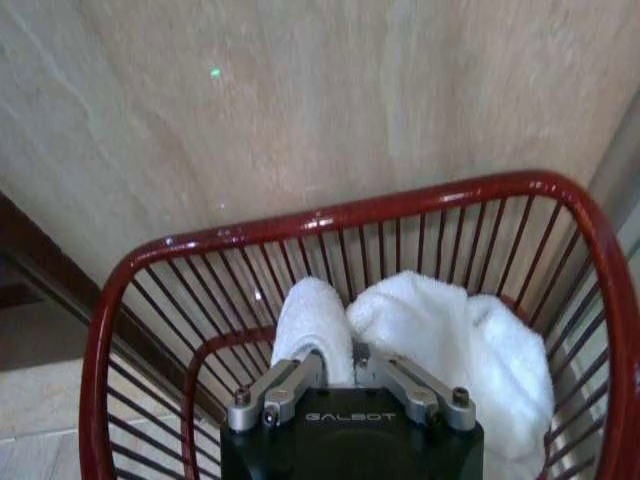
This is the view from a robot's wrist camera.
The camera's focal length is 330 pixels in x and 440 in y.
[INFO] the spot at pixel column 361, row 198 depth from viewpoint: 29cm.
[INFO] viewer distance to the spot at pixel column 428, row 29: 21cm.
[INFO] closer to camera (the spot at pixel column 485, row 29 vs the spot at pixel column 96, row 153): The spot at pixel column 485, row 29.
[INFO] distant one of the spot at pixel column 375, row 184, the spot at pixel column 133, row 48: The spot at pixel column 375, row 184.
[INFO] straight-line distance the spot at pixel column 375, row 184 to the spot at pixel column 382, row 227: 3cm.
